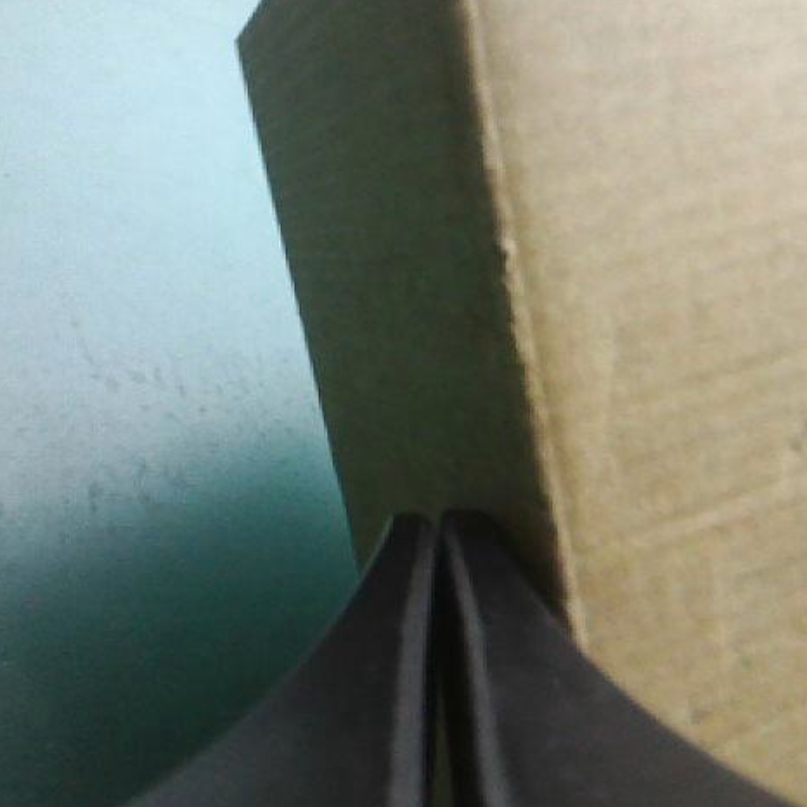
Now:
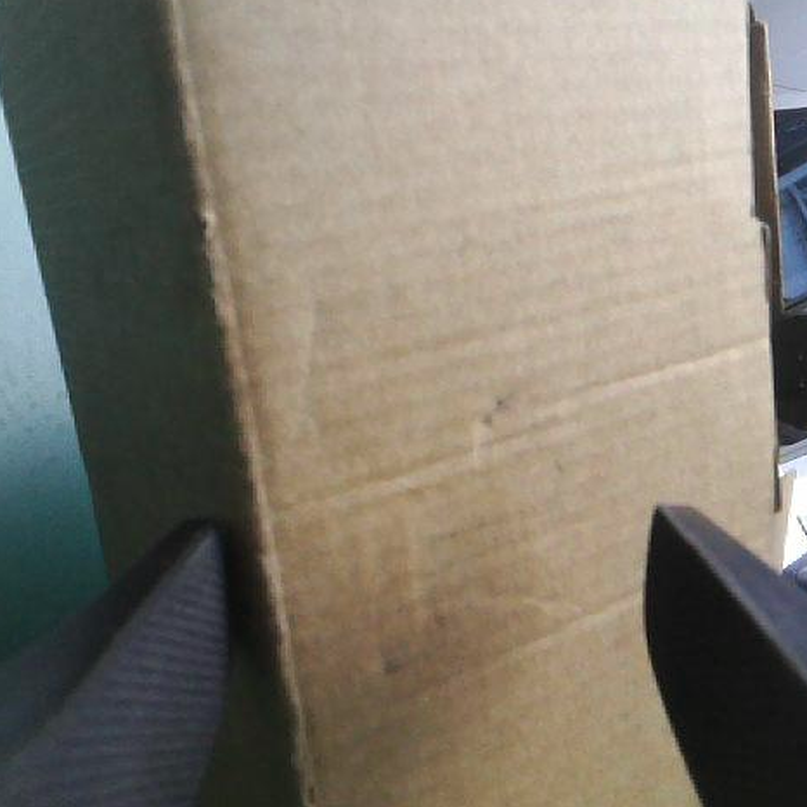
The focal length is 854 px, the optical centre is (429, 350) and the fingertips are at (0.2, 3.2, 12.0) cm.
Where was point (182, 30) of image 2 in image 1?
[482, 46]
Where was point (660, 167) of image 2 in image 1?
out of view
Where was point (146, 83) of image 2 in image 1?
[438, 108]
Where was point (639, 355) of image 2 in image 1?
out of view
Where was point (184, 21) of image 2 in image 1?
[484, 36]
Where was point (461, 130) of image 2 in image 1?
[772, 122]
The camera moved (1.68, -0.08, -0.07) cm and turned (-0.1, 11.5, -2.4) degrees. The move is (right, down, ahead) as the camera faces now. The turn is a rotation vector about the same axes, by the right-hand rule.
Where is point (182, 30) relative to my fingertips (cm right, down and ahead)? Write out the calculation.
In image 1: (482, 46)
Lens distortion: small
Corrected for the turn = (482, 46) rotated by (0.1, -11.5, 2.4) degrees = (323, 41)
Disparity in x = 323 - 182 = 141 px
Pixels from centre = 323 - 429 = -106 px
Depth = (focal length * move right - pixels from centre * move ahead) / disparity = (854 * 1.68 - (-106) * (-0.07)) / 141 = (1434.72 - 7.42) / 141 = 1427.3 / 141 = 10.1 cm
Right of the camera = (x - centre x) * depth / focal length = (182 - 429) * 10.1 / 854 = -2.9 cm
Down from the camera = (y - centre y) * depth / focal length = (30 - 350) * 10.1 / 854 = -3.8 cm
Offset = (right, down, depth) - fingertips = (-2.9, -3.8, 10.1) - (0.2, 3.2, 12.0) = (-3.1, -7.0, -1.9) cm
Between the fingers? no
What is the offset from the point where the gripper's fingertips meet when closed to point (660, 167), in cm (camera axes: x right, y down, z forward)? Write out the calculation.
In image 1: out of view, so can't triangulate
Estimated depth ~ 14.7 cm
Right of the camera = (x - centre x) * depth / focal length = (660 - 429) * 14.7 / 854 = 4.0 cm
Down from the camera = (y - centre y) * depth / focal length = (167 - 350) * 14.7 / 854 = -3.1 cm
Offset = (right, down, depth) - fingertips = (4.0, -3.1, 14.7) - (0.2, 3.2, 12.0) = (3.8, -6.3, 2.7) cm
Between the fingers? no
